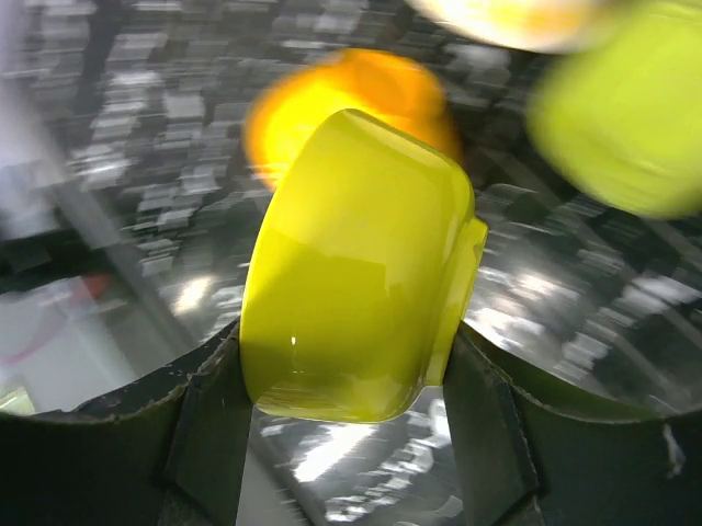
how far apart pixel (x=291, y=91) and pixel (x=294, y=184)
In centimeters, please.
About 16.1 centimeters

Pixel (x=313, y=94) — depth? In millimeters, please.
About 237 millimeters

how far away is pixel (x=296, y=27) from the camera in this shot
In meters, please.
About 0.350 meters

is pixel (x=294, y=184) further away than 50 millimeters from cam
Yes

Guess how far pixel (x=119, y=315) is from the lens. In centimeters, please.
About 53.0 centimeters

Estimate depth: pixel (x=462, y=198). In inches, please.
About 4.8 inches

